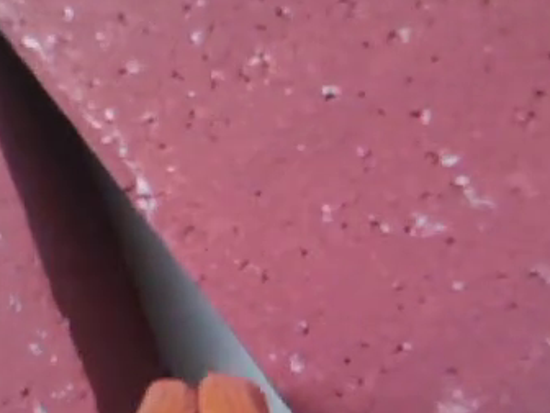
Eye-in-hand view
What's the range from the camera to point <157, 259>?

Approximately 175 millimeters

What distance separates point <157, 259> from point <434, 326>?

Approximately 69 millimeters

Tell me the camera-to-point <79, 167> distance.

Approximately 169 millimeters

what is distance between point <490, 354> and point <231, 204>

Approximately 47 millimeters

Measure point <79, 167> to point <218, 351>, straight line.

Approximately 50 millimeters

